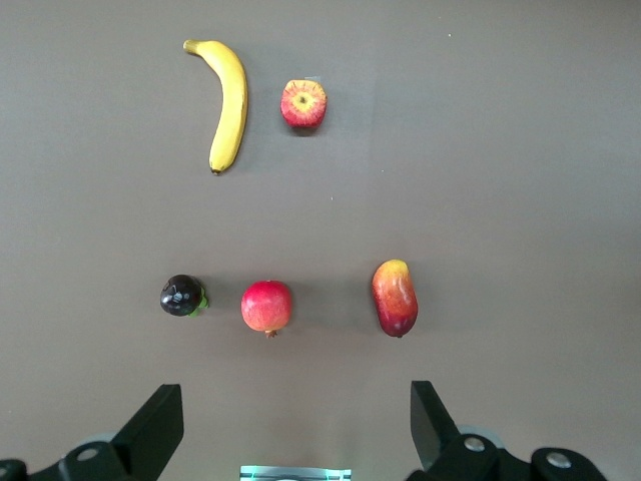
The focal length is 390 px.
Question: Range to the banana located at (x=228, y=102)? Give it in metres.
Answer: 0.546 m, roughly.

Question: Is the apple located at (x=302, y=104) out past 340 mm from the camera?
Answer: yes

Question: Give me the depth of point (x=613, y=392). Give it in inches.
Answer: I'd say 26.6 in.

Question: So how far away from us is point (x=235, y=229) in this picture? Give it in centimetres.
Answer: Looks like 61.0 cm.

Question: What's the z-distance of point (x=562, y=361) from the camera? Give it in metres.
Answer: Looks like 0.662 m.

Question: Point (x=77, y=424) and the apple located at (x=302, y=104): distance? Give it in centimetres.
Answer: Looks like 65.0 cm.

